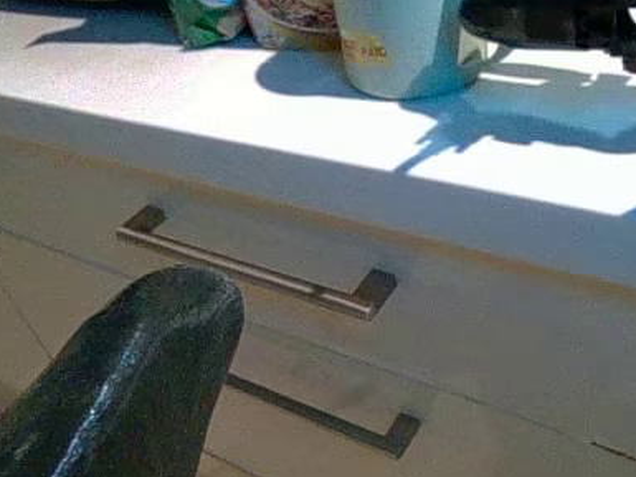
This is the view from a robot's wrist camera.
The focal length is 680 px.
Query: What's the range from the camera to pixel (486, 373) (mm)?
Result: Roughly 345 millimetres from the viewpoint.
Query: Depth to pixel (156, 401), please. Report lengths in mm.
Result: 73 millimetres, roughly.
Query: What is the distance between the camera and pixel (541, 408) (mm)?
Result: The camera is 337 millimetres from pixel (541, 408).
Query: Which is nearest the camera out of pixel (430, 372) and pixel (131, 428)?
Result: Pretty sure it's pixel (131, 428).
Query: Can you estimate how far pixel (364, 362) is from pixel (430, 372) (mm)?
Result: I get 47 millimetres.
